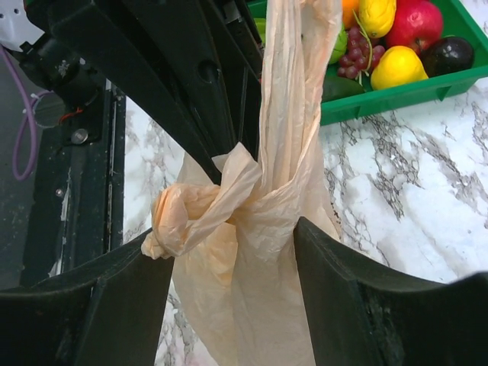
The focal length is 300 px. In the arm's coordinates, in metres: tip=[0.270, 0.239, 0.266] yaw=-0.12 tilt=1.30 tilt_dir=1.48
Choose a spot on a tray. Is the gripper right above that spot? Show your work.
Tray: pixel (438, 88)
Where the gripper would land: (233, 224)
Error right in the picture ≈ 0.252 m
Error up in the picture ≈ 0.247 m
Picture right, in the arm's axes = (cos(yaw), sin(yaw)) = (cos(-0.12), sin(-0.12)) = (0.993, -0.120)
Picture up, in the arm's axes = (-sin(yaw), cos(yaw)) = (0.120, 0.993)
Move = error right · picture right + error up · picture up = 0.252 · (0.993, -0.120) + 0.247 · (0.120, 0.993) = (0.280, 0.215) m
Goal = tip + move = (0.270, 0.239) + (0.280, 0.215) = (0.550, 0.454) m
Distance to move = √(0.280² + 0.215²) = 0.353 m
Lined up (within 0.02 m)? 0.353 ≥ 0.02, so no
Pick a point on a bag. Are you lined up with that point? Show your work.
Bag: pixel (197, 234)
Where the gripper would land: (233, 224)
Error right in the picture ≈ -0.006 m
Error up in the picture ≈ -0.016 m
Picture right, in the arm's axes = (cos(yaw), sin(yaw)) = (cos(-0.12), sin(-0.12)) = (0.993, -0.120)
Picture up, in the arm's axes = (-sin(yaw), cos(yaw)) = (0.120, 0.993)
Move = error right · picture right + error up · picture up = -0.006 · (0.993, -0.120) + (-0.016) · (0.120, 0.993) = (-0.008, -0.015) m
Goal = tip + move = (0.270, 0.239) + (-0.008, -0.015) = (0.262, 0.224) m
Distance to move = √((-0.008)² + (-0.015)²) = 0.017 m
Lined up (within 0.02 m)? 0.017 < 0.02, so yes
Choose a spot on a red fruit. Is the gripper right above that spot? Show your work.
Red fruit: pixel (417, 27)
Where the gripper would land: (233, 224)
Error right in the picture ≈ 0.232 m
Error up in the picture ≈ 0.331 m
Picture right, in the arm's axes = (cos(yaw), sin(yaw)) = (cos(-0.12), sin(-0.12)) = (0.993, -0.120)
Picture up, in the arm's axes = (-sin(yaw), cos(yaw)) = (0.120, 0.993)
Move = error right · picture right + error up · picture up = 0.232 · (0.993, -0.120) + 0.331 · (0.120, 0.993) = (0.270, 0.301) m
Goal = tip + move = (0.270, 0.239) + (0.270, 0.301) = (0.540, 0.540) m
Distance to move = √(0.270² + 0.301²) = 0.404 m
Lined up (within 0.02 m)? 0.404 ≥ 0.02, so no
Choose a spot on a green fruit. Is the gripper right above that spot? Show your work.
Green fruit: pixel (338, 88)
Where the gripper would land: (233, 224)
Error right in the picture ≈ 0.112 m
Error up in the picture ≈ 0.245 m
Picture right, in the arm's axes = (cos(yaw), sin(yaw)) = (cos(-0.12), sin(-0.12)) = (0.993, -0.120)
Picture up, in the arm's axes = (-sin(yaw), cos(yaw)) = (0.120, 0.993)
Move = error right · picture right + error up · picture up = 0.112 · (0.993, -0.120) + 0.245 · (0.120, 0.993) = (0.141, 0.230) m
Goal = tip + move = (0.270, 0.239) + (0.141, 0.230) = (0.411, 0.469) m
Distance to move = √(0.141² + 0.230²) = 0.270 m
Lined up (within 0.02 m)? 0.270 ≥ 0.02, so no
